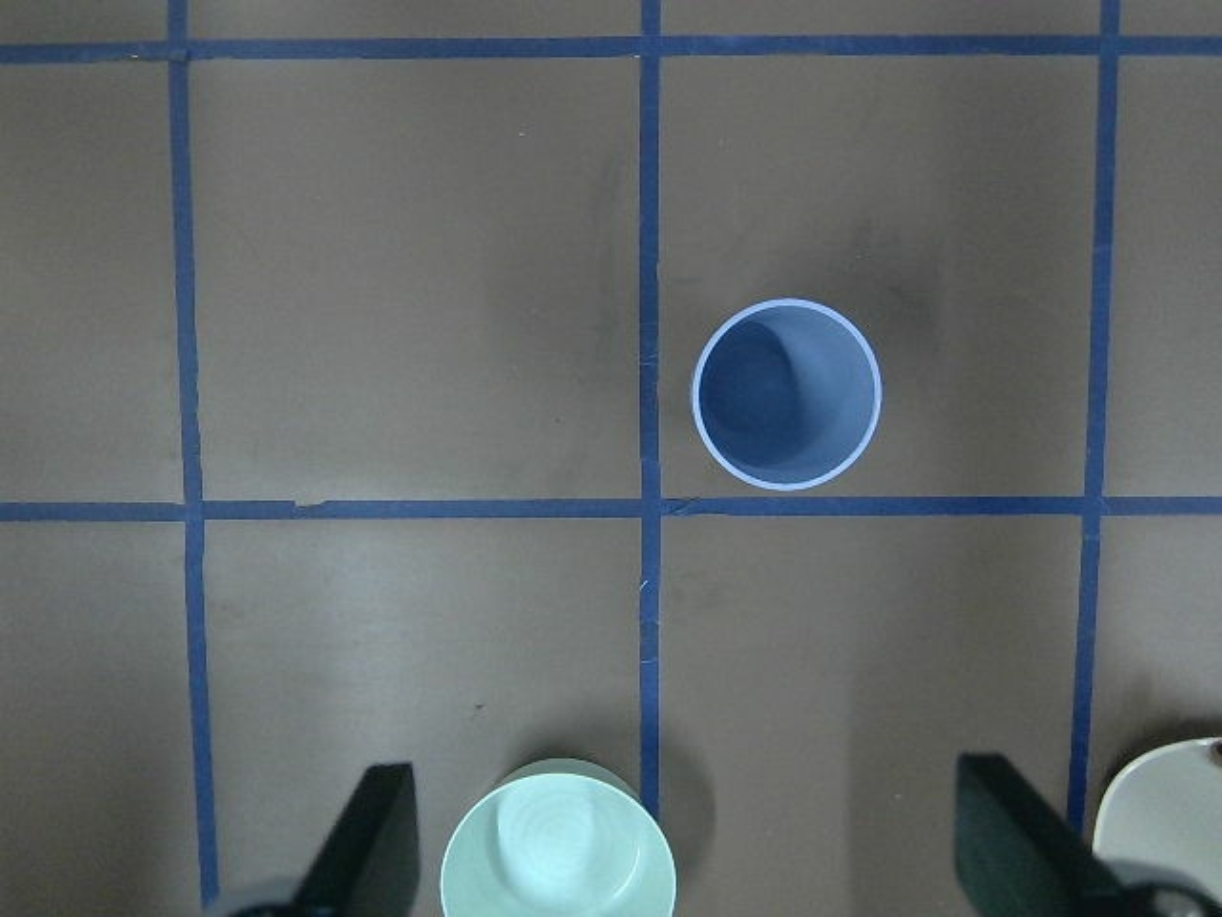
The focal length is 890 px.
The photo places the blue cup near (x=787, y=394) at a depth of 18.4 inches.
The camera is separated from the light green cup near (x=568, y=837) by 19.4 inches.
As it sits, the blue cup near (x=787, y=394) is 3.8 inches tall.
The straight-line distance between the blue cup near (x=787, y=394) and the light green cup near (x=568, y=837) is 10.7 inches.
